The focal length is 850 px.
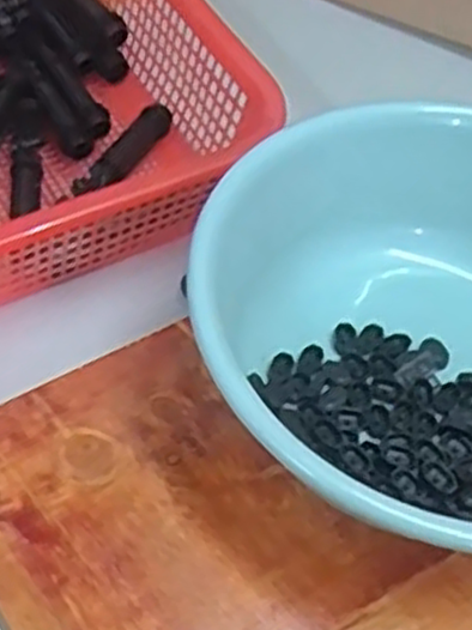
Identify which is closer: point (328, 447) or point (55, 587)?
point (55, 587)

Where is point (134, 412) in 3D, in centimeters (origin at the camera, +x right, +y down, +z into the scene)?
(-6.2, 6.0, 51.7)

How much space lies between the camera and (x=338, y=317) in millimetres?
568

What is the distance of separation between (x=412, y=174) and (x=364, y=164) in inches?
1.21

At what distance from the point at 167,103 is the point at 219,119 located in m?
0.045

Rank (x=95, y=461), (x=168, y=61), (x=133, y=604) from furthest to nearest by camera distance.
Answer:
(x=168, y=61)
(x=95, y=461)
(x=133, y=604)

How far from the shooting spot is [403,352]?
0.558 meters

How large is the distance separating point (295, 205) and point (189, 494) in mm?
186

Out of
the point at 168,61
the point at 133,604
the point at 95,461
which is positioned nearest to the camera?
the point at 133,604

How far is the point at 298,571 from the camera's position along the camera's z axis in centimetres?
46.5

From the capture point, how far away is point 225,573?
46.0cm

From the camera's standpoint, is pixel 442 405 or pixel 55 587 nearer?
pixel 55 587

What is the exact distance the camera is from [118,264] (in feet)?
1.992

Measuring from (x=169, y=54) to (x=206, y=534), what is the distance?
398 millimetres

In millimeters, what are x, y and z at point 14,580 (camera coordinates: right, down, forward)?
(-122, 145, 445)

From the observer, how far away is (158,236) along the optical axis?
23.83 inches

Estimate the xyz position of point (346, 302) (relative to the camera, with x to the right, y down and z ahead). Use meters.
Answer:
(0.072, -0.007, 0.571)

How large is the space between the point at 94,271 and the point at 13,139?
0.126 m

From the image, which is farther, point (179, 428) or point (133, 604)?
point (179, 428)

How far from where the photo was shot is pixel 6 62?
683 millimetres

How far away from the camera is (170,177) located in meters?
0.542

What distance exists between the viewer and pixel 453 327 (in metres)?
0.575

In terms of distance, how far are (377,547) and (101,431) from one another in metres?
0.177
